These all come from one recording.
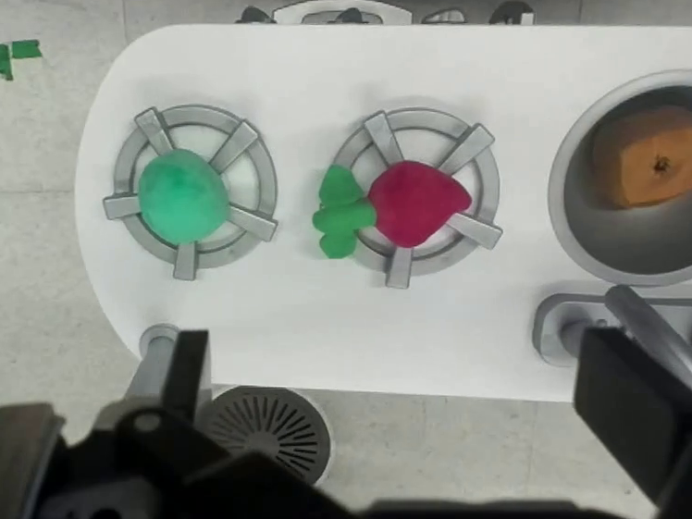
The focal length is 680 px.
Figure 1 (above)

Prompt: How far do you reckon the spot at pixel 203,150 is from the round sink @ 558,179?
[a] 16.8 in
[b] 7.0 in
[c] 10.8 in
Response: c

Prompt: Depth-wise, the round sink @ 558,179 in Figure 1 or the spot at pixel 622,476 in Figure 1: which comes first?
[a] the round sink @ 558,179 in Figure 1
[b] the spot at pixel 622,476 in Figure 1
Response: a

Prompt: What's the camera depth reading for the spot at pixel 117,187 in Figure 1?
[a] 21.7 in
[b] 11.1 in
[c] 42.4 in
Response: a

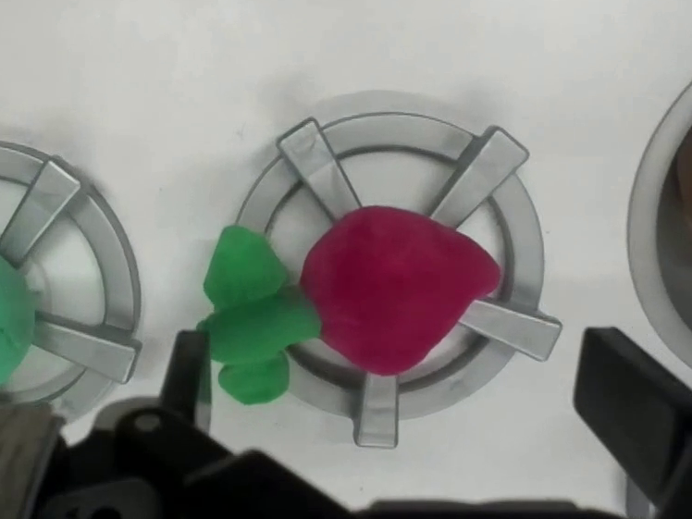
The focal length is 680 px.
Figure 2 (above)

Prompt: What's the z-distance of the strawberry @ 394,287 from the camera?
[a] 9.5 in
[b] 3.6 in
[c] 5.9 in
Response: a

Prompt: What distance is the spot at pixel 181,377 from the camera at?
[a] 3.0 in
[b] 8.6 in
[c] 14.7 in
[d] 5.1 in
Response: d

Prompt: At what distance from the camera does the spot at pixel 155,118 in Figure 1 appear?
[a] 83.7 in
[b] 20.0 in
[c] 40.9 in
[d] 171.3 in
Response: b

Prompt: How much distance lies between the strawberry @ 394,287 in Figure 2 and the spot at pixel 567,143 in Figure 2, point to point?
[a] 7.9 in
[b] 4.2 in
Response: b

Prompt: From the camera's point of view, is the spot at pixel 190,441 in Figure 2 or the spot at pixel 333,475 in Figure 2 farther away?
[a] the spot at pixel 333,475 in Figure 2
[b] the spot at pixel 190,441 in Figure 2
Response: a

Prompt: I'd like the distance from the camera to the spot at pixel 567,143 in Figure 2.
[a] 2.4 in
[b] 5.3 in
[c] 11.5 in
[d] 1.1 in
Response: c

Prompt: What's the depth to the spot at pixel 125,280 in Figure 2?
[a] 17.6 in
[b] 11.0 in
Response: b

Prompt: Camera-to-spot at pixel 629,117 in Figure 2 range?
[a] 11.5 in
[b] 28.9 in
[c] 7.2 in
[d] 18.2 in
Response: a

